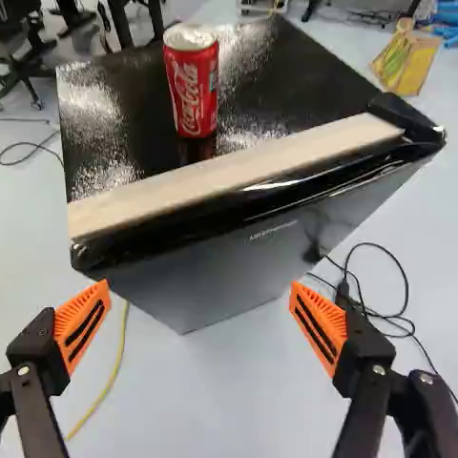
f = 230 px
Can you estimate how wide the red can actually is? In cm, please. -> 5.7 cm
